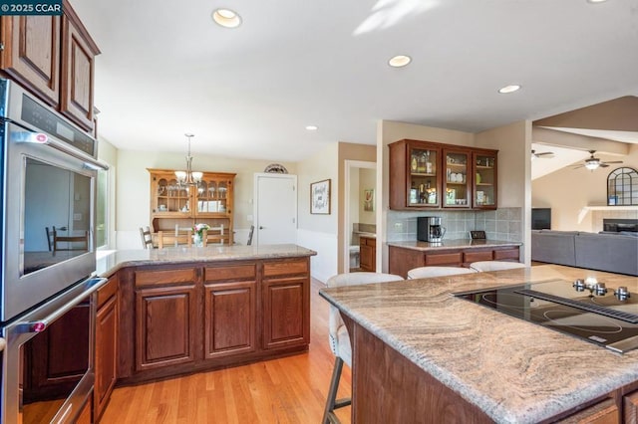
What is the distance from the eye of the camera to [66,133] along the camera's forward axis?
3.88 feet

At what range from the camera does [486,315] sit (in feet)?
3.52

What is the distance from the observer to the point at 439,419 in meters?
0.80

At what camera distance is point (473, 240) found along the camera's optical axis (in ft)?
12.8

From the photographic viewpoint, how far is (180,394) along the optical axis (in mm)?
1993

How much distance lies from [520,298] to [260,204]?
5.39 meters

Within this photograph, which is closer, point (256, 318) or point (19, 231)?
point (19, 231)

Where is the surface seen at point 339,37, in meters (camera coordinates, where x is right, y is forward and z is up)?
(0.13, 1.89, 1.11)

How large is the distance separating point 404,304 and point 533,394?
60cm

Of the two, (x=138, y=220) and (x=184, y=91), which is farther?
(x=138, y=220)

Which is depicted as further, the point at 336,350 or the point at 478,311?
the point at 336,350

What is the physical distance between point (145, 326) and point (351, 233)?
16.0 feet

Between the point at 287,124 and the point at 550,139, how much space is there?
12.8ft

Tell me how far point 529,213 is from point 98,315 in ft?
14.2

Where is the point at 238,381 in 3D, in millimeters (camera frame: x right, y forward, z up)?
(-580, 2148, -1229)

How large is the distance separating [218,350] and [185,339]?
26cm

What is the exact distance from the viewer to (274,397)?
1970mm

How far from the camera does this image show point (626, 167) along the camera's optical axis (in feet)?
25.2

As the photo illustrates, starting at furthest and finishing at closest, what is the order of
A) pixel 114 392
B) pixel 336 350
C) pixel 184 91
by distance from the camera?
pixel 184 91
pixel 114 392
pixel 336 350

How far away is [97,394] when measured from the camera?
1.63 meters

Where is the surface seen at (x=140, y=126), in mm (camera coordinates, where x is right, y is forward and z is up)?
(-2356, 3914, 1122)

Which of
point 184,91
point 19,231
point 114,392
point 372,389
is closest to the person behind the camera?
point 19,231

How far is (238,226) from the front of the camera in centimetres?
620
